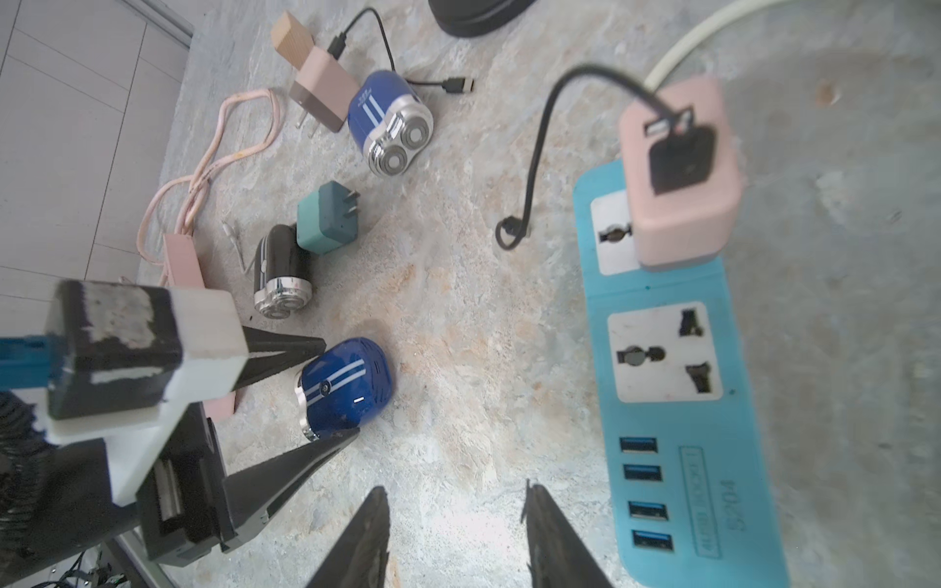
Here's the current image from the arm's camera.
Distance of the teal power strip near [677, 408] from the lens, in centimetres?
Approximately 12.5 centimetres.
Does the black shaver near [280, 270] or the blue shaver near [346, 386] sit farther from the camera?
It would be the black shaver.
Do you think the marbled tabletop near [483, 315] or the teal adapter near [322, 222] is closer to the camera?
The marbled tabletop is closer.
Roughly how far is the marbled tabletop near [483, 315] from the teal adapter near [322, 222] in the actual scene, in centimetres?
My estimate is 14.7 centimetres.
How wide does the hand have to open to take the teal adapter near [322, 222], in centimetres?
Looks like 5.1 centimetres.
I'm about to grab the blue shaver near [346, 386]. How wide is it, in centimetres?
That'd be about 6.6 centimetres.
